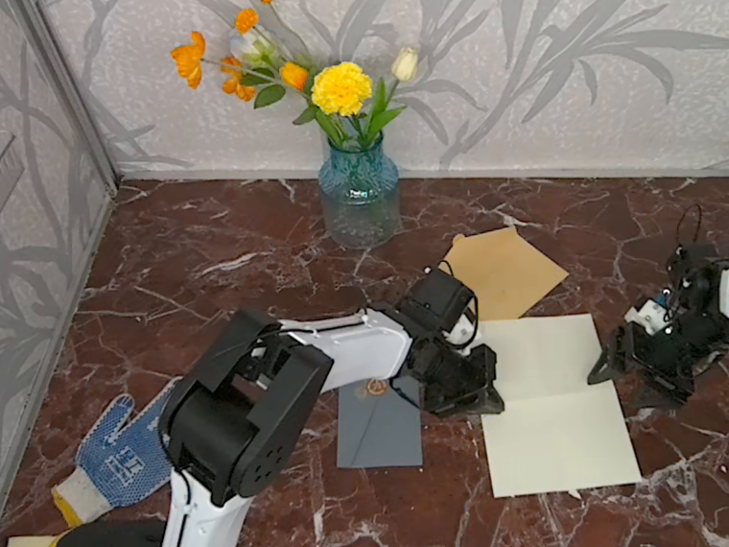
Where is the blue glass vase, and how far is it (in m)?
(360, 187), 1.051 m
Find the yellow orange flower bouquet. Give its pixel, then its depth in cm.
(257, 61), 103.0 cm
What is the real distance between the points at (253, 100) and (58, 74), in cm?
31.7
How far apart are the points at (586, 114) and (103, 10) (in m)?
0.769
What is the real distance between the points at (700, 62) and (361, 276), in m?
0.631
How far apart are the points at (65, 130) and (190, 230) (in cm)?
25.3
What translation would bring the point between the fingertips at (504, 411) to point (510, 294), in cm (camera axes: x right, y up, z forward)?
2.6, 14.6, 12.9
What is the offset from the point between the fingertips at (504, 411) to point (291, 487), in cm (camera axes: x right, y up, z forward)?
-27.5, -8.2, -5.5
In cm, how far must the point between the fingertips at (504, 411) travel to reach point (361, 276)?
30.6
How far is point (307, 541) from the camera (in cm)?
84.9
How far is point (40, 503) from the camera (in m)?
0.878
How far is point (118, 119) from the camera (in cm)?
117.9
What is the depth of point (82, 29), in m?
1.048
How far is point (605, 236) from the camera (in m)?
1.154
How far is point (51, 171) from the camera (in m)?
1.106
